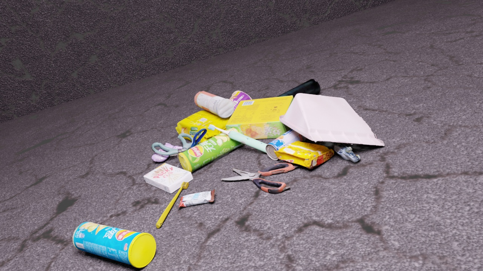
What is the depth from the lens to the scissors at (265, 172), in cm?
92.5
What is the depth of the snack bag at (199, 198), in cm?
89.8
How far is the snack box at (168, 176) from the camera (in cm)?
106.1
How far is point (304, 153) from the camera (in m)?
0.913
